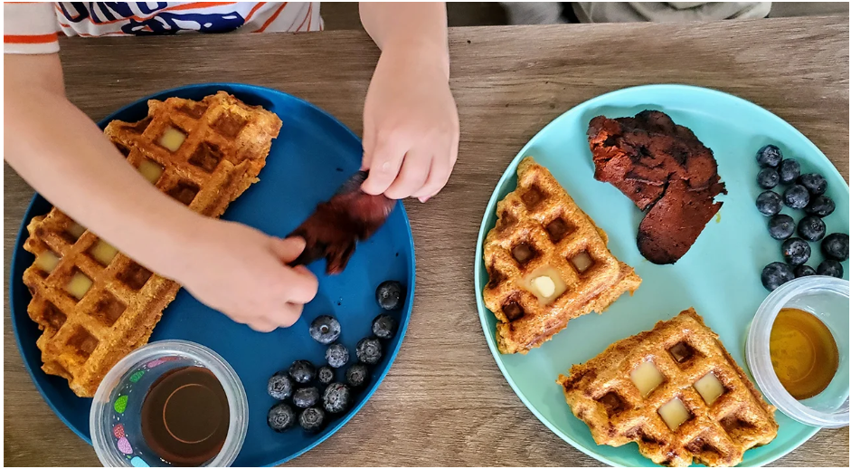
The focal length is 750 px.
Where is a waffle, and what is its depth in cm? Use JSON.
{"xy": [108, 279], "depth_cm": 39.5}
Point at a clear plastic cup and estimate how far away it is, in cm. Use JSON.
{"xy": [835, 319], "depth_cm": 40.4}
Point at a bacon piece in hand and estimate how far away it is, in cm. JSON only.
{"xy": [342, 224], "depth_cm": 35.4}
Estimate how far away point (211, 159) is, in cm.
41.8
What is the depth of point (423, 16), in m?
0.344
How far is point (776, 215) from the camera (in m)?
0.407
